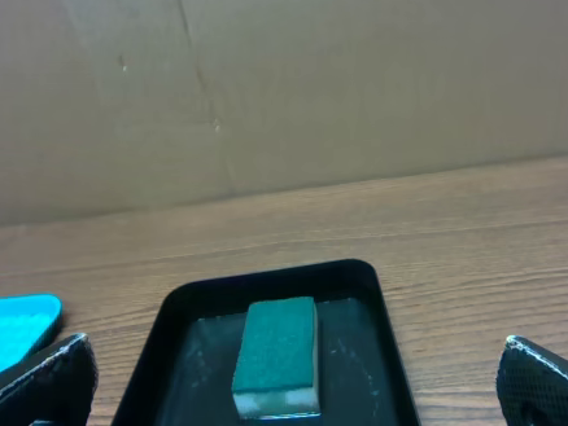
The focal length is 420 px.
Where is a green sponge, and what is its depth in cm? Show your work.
Location: (276, 369)
Endpoints: (239, 358), (317, 356)
Size in pixels = sqrt((317 - 239)**2 + (358 - 356)**2) = 78 px
True size ~ 5.7 cm
Depth = focal length * true size / size in pixels = 420 * 5.7 / 78 = 30.7 cm
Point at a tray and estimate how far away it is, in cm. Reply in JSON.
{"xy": [175, 405], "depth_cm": 31.5}
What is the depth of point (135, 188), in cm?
66.2
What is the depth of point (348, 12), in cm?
52.0
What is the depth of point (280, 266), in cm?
46.3
